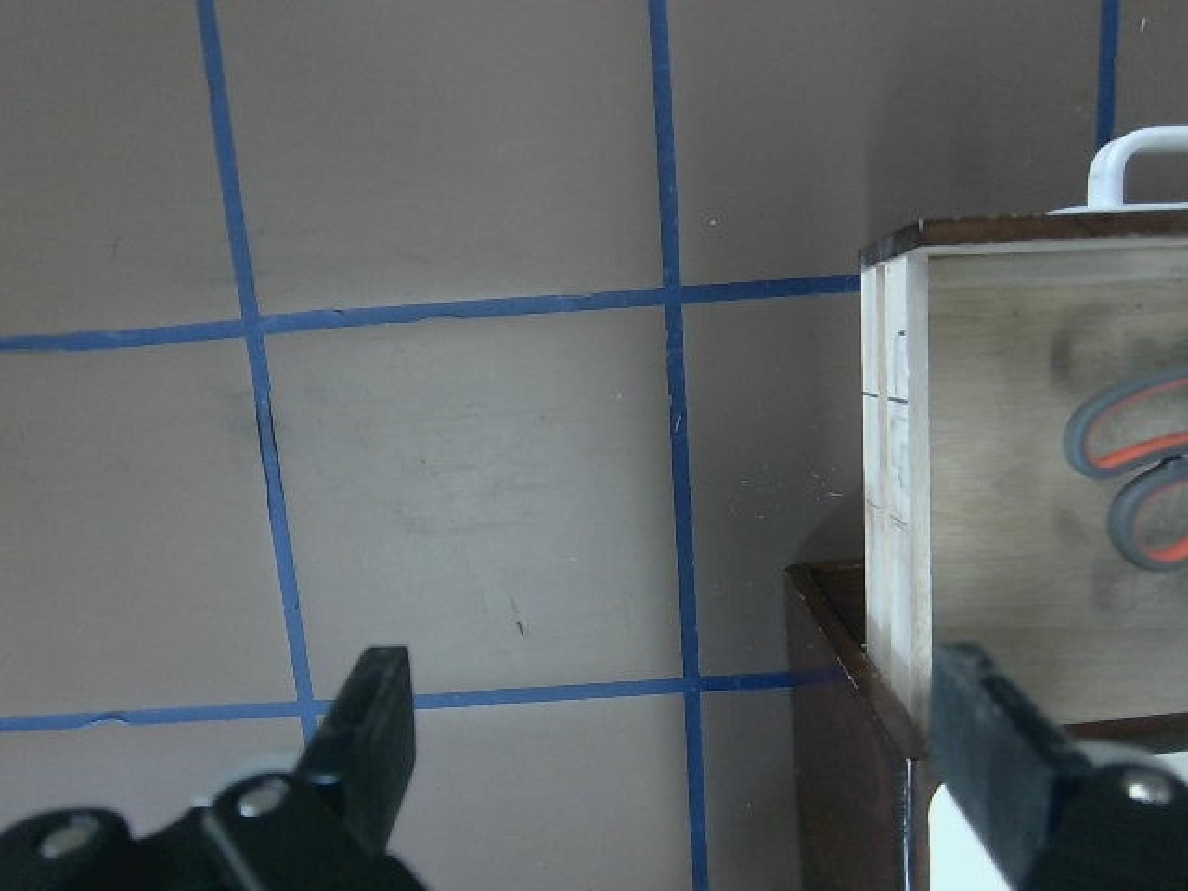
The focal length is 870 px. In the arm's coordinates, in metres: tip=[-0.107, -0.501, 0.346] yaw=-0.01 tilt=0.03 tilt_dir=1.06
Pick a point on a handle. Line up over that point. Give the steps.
Handle: at (1157, 140)
Going straight down, the gripper lands at: (634, 401)
Offset right in the image ≈ 0.200 m
Offset up in the image ≈ 0.117 m
Image right, in the arm's axes = (cos(yaw), sin(yaw)) = (cos(-0.01), sin(-0.01)) = (1.000, -0.010)
Image up, in the arm's axes = (-sin(yaw), cos(yaw)) = (0.010, 1.000)
Move = offset right × image right + offset up × image up = 0.200 × (1.000, -0.010) + 0.117 × (0.010, 1.000) = (0.201, 0.115) m
Goal = tip + move = (-0.107, -0.501) + (0.201, 0.115) = (0.094, -0.386) m
Length of the move = √(0.201² + 0.115²) = 0.232 m
Lined up before moving (within 0.02 m)? 0.232 ≥ 0.02, so no
